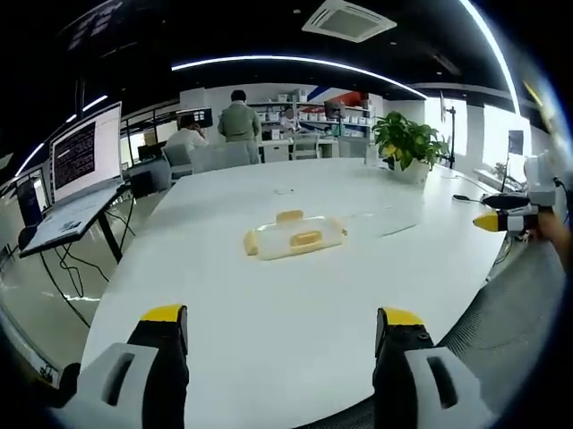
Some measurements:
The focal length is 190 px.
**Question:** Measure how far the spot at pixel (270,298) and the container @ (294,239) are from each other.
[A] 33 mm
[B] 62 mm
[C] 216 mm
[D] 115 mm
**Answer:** [D]

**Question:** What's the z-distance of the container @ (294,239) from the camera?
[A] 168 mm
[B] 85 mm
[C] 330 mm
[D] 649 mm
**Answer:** [C]

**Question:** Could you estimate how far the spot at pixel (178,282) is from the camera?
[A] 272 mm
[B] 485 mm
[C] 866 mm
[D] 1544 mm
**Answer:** [A]

